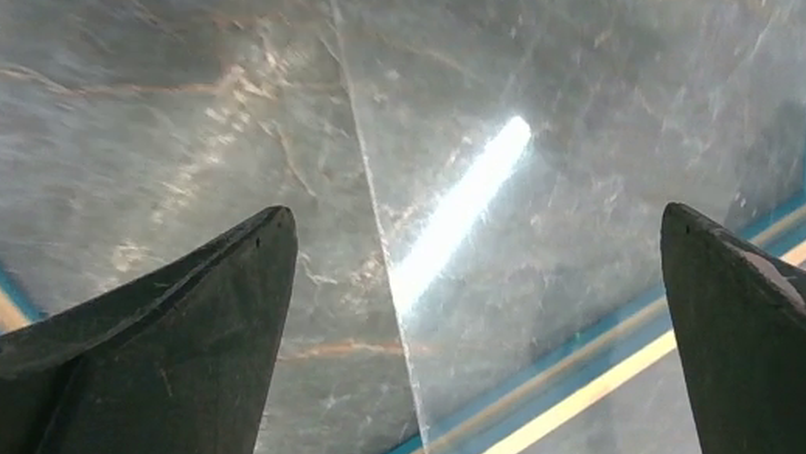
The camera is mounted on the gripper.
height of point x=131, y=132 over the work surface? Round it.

0.00 m

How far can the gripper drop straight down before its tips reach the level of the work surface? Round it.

0.07 m

